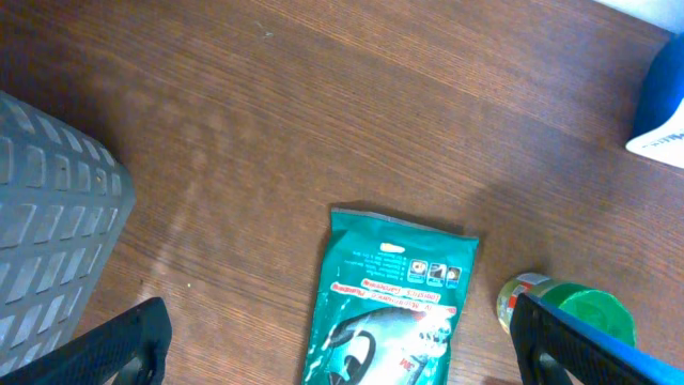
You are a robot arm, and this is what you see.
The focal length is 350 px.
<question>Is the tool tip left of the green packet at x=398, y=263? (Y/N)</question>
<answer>Y.</answer>
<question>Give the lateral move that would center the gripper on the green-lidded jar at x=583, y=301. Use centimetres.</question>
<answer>The side offset from the fingertips to the green-lidded jar at x=583, y=301 works out to 17.9 cm right.</answer>
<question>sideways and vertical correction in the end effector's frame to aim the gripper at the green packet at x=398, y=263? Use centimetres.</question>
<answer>To center the green packet at x=398, y=263 on the tool axis, the gripper moves 5.0 cm right and 12.2 cm down.</answer>
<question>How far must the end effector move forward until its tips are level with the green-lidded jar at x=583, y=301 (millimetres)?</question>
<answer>For the fingertips to be even with the green-lidded jar at x=583, y=301, the arm must advance 124 mm.</answer>
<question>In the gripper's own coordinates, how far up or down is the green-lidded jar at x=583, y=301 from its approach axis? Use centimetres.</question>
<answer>For the arm to point straight at the green-lidded jar at x=583, y=301, its up/down shift in the gripper frame is 11.2 cm down.</answer>
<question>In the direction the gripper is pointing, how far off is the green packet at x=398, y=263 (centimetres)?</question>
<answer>For the fingertips to be even with the green packet at x=398, y=263, the arm must advance 18.1 cm.</answer>
